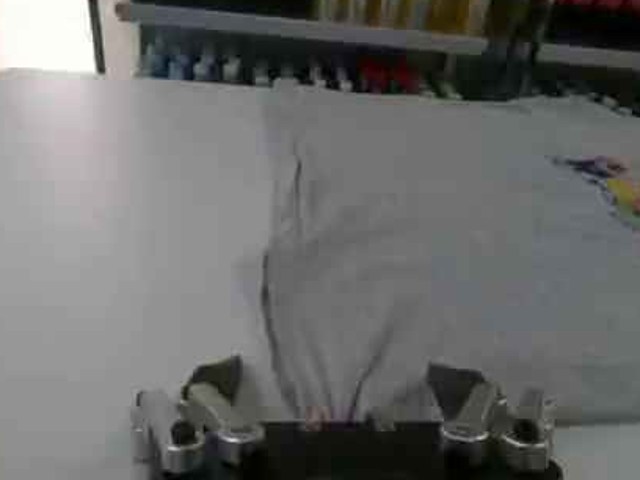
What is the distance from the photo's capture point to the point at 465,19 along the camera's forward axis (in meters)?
1.264

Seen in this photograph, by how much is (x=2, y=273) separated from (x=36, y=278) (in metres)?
0.017

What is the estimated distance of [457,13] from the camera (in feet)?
4.126

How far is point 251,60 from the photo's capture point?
50.23 inches

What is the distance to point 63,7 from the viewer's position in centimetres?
173.3

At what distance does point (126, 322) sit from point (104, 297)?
2.1cm

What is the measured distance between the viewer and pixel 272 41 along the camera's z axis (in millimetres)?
1278

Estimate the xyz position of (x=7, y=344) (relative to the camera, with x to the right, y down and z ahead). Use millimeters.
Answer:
(-128, 43, 207)

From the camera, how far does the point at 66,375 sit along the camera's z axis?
0.198m

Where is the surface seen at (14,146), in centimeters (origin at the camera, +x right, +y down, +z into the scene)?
(-20.9, -6.4, 34.9)

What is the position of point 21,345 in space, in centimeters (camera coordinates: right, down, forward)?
(-12.3, 4.3, 20.7)

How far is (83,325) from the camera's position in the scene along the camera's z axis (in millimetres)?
222

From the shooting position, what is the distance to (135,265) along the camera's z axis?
26.1cm

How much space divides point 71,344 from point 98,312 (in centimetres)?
2.1

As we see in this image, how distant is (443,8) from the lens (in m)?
1.249

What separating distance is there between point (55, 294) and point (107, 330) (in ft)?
0.118
